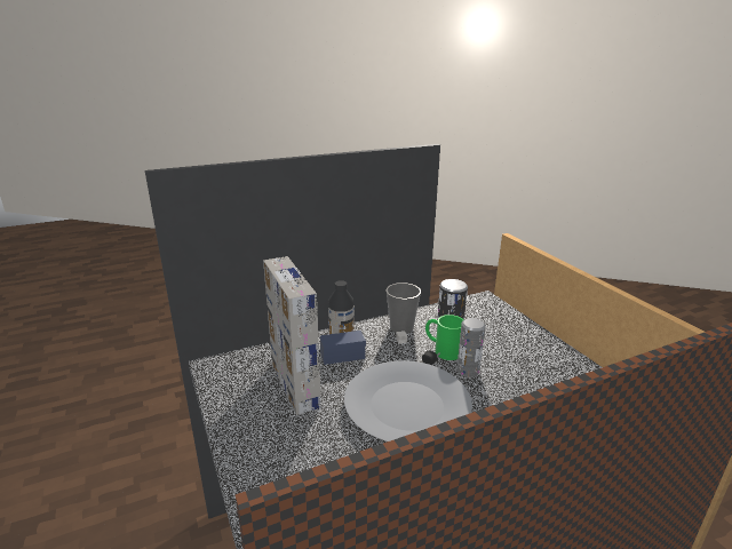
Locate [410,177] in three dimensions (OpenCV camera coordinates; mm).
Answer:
(147, -323, 1681)

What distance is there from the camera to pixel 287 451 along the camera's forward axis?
959 mm

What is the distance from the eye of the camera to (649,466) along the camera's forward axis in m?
0.832

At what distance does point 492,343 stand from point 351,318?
36.9cm

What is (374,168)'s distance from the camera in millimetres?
1611

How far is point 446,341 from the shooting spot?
47.61 inches

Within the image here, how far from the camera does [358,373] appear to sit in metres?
1.179

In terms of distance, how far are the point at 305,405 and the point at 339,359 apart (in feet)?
0.616

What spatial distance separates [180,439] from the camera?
7.425ft

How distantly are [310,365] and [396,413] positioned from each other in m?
0.209

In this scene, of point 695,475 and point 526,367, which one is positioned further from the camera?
point 526,367

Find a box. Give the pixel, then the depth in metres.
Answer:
[293,333], 0.964 metres

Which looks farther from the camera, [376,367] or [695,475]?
[376,367]

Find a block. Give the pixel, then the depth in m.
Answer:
[342,347], 1.200 m

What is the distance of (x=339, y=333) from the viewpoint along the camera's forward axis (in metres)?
1.238

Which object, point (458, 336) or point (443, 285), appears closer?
point (458, 336)

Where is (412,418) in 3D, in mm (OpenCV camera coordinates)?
(96, 296, 1038)

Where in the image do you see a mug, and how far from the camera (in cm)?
(446, 336), 120.4 cm

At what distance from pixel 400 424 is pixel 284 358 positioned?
27.8 centimetres

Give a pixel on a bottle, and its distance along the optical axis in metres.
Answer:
(341, 309), 1.249 metres

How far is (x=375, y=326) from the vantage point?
1369 mm
